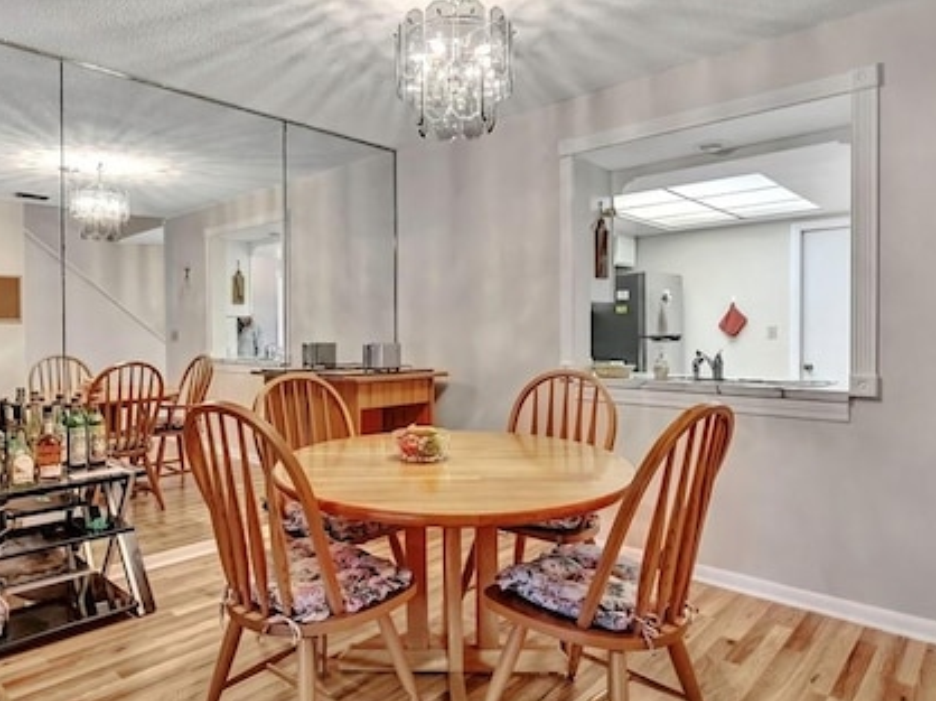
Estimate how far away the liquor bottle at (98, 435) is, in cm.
260.5
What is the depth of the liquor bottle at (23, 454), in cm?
231.8
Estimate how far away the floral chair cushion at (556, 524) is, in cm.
207.8
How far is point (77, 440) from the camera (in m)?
2.541
